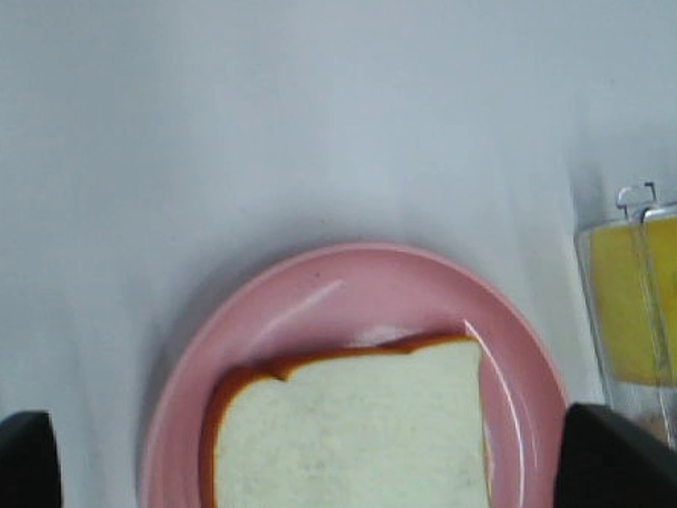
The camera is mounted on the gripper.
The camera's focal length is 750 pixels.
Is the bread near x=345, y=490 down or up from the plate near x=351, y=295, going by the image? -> down
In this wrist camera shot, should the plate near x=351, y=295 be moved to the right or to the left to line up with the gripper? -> left
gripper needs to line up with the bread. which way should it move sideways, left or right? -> right
